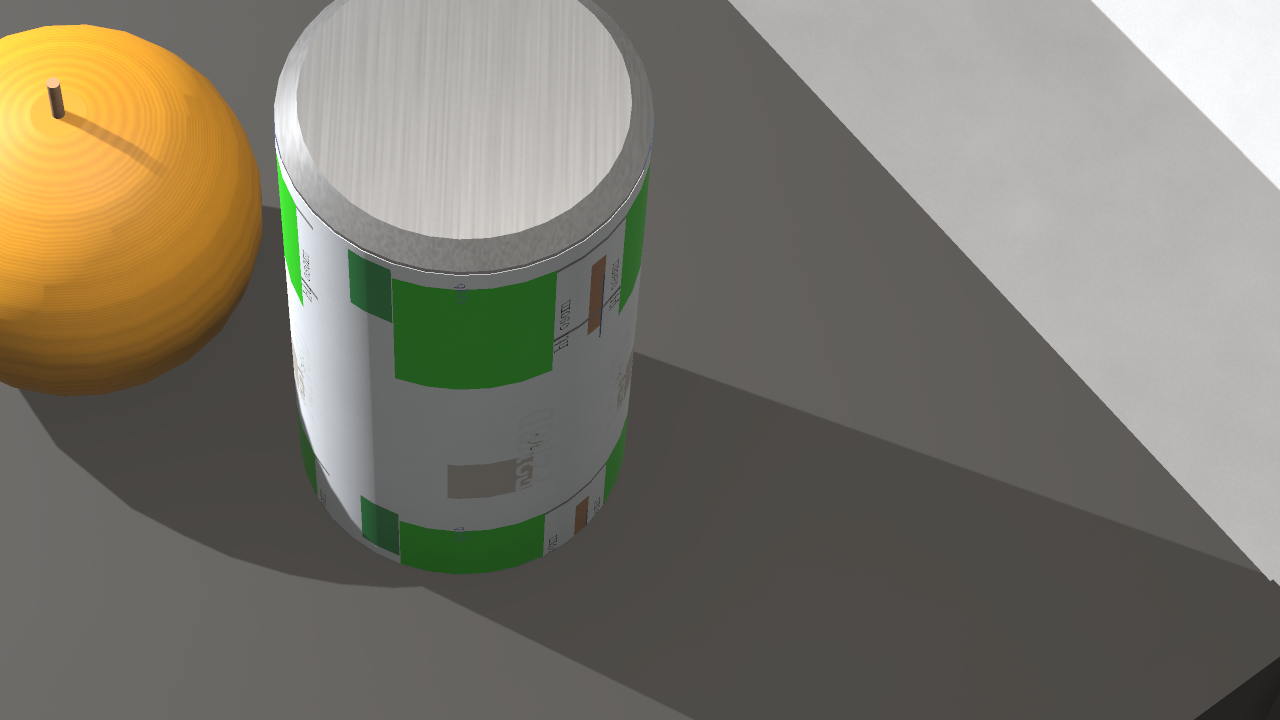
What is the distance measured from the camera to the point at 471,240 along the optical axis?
56.6cm

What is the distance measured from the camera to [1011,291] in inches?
39.21

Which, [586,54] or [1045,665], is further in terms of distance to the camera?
[1045,665]

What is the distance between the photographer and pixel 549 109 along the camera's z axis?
58.0 cm

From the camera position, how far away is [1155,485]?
0.688m

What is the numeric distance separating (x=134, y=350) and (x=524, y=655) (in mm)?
97

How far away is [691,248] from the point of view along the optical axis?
71.1cm

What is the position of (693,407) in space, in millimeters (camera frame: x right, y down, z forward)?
(11, 10, 692)

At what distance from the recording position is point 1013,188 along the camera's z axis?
101.4 cm

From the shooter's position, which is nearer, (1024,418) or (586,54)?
(586,54)

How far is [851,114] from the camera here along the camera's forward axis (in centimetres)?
102.5

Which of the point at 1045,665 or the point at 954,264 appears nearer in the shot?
the point at 1045,665

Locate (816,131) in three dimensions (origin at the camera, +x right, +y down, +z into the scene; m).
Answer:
(0.038, -0.050, 0.728)

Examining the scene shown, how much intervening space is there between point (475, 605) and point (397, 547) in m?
0.020

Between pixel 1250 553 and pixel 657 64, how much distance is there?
0.993 feet

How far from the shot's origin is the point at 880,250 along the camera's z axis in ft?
2.341

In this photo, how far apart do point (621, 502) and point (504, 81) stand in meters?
0.126

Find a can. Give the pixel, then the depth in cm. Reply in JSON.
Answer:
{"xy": [463, 269], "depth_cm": 56.7}
